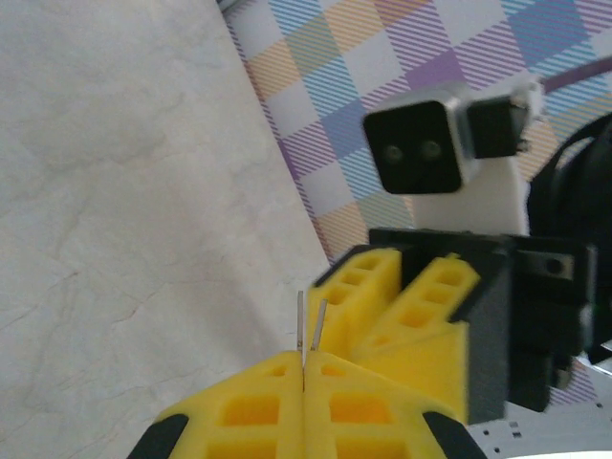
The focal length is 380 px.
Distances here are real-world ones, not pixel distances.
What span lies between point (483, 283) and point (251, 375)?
0.277ft

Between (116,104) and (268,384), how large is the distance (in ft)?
1.23

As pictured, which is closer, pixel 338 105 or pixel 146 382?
pixel 146 382

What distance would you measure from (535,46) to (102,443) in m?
0.76

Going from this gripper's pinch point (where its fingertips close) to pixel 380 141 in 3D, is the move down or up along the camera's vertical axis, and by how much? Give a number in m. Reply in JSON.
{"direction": "up", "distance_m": 0.074}

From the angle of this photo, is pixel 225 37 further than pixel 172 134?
Yes

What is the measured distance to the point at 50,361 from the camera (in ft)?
0.76

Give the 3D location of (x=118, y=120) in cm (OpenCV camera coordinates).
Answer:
(-17.6, -10.6, 36.0)

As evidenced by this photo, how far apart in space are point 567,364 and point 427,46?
644 mm

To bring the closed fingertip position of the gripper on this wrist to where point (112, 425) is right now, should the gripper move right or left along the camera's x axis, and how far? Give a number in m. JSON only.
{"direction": "left", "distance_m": 0.128}

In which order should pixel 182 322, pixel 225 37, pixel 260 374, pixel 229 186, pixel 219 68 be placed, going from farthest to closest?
pixel 225 37, pixel 219 68, pixel 229 186, pixel 182 322, pixel 260 374

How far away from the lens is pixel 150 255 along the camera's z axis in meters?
0.34

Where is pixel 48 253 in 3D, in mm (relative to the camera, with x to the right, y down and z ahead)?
(-173, 16, 255)

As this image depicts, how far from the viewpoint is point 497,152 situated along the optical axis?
146 mm

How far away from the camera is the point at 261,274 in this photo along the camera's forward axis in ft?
1.59

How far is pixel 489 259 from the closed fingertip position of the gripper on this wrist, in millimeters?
83

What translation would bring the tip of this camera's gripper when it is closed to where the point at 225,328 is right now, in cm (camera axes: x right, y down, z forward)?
(-7.8, 6.5, 29.2)

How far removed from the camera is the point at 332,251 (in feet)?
2.57

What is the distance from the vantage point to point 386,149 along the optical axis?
16.4 cm

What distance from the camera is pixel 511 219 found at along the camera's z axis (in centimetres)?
16.0

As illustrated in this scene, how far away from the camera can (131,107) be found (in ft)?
1.26

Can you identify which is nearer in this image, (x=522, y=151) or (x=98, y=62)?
(x=522, y=151)

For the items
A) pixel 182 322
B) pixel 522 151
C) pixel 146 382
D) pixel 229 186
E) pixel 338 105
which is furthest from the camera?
pixel 338 105

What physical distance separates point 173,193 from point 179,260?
0.247 ft

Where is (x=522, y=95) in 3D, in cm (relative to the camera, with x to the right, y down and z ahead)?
(8.5, -5.2, 14.2)

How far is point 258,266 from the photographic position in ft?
1.59

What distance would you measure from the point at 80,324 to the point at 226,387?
0.761 feet
